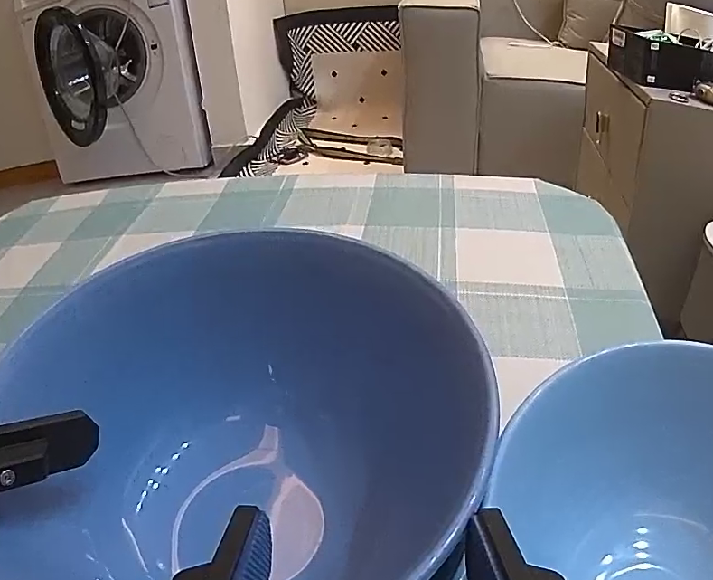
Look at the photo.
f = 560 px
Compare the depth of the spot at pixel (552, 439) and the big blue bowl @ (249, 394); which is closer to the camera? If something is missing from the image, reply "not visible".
The spot at pixel (552, 439)
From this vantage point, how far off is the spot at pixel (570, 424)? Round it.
About 18 cm
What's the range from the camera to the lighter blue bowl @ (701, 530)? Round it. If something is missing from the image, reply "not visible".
About 18 cm
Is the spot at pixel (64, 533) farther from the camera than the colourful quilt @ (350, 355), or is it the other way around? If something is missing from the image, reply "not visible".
not visible
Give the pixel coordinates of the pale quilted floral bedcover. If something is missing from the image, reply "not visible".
not visible
